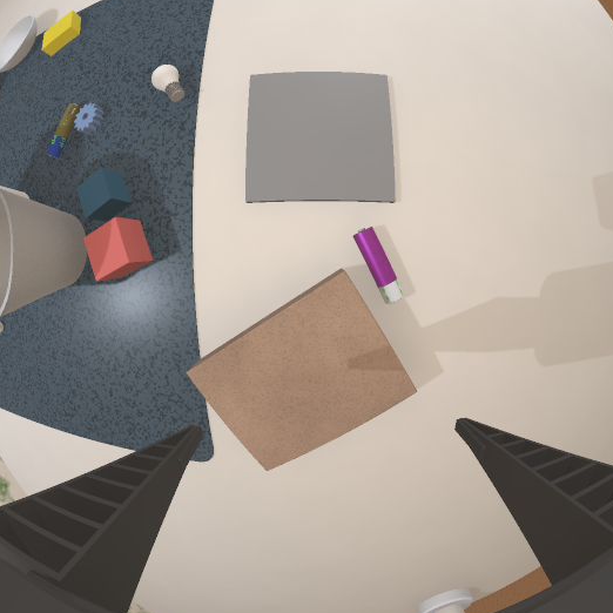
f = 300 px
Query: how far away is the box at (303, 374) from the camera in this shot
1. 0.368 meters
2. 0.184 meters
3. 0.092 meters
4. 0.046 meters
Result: 2
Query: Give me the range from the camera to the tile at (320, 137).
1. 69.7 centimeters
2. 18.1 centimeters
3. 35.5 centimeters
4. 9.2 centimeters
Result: 2
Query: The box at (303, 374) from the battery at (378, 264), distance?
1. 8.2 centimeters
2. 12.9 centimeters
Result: 1
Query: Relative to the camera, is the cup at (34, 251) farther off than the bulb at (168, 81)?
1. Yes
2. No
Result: 2
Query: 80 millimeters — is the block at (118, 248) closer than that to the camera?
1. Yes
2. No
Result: 2
